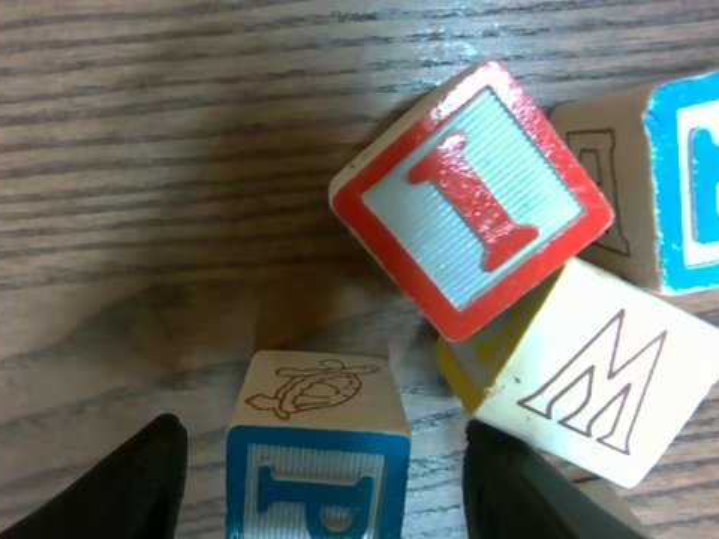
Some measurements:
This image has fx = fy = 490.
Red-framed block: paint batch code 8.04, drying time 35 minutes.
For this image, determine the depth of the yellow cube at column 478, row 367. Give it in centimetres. around 8.5 cm
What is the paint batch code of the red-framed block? The paint batch code of the red-framed block is 8.04.
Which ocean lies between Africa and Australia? The Indian Ocean lies between Africa and Australia.
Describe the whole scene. Painted wooden letter blocks lie on a brown and grey wood-grain surface, most of them grouped on the right. One block with a blue-framed face sits near the bottom between two dark gripper fingers. The left part of the surface is mostly empty.
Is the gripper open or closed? It is open.
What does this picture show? It shows several wooden letter blocks on a wood-grain surface, with two dark gripper fingers at the bottom edge.
